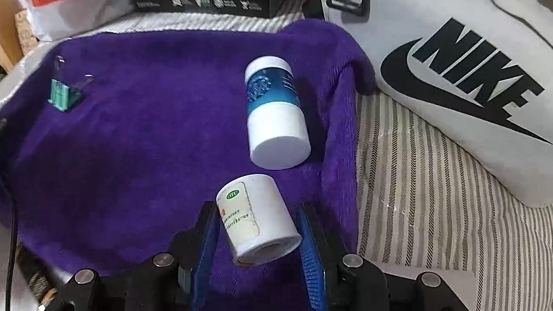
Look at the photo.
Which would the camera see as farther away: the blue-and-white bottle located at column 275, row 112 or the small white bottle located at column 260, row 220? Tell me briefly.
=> The blue-and-white bottle is deeper.
